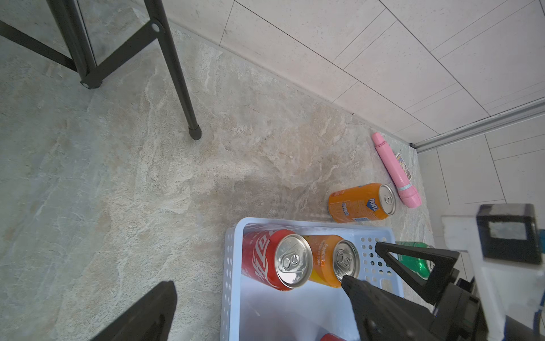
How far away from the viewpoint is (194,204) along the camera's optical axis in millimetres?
282

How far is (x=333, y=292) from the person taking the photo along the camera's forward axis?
1.209ft

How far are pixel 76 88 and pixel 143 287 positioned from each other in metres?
0.251

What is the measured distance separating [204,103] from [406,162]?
26.46 inches

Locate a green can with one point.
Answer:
(413, 259)

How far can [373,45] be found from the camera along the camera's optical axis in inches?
15.29

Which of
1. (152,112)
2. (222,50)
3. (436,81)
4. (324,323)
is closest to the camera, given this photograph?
(152,112)

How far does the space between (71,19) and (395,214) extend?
0.705 m

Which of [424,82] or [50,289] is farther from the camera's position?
[424,82]

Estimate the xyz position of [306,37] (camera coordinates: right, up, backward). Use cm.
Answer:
(8.4, 26.2, -37.6)

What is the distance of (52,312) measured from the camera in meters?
0.192

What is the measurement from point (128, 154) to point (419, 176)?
2.789ft

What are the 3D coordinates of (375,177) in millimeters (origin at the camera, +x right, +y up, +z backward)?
(313, 3, -534)

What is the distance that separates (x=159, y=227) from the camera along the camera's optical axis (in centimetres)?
25.4

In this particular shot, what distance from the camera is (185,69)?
1.059ft

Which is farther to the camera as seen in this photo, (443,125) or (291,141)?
(443,125)

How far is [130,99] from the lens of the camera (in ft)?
0.888

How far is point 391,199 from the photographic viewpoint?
1.125 ft
